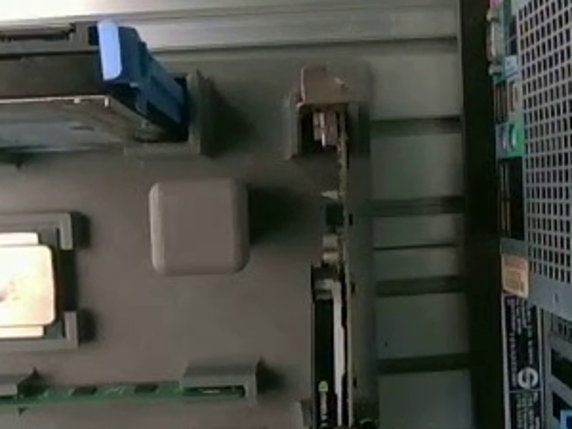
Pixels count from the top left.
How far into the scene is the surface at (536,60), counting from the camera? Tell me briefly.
Roughly 12 in.
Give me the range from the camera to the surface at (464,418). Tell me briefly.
Depth: 15 in.
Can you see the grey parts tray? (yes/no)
Yes.
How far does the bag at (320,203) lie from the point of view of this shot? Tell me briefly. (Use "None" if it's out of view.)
None
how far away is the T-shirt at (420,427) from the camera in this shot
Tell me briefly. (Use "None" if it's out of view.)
None
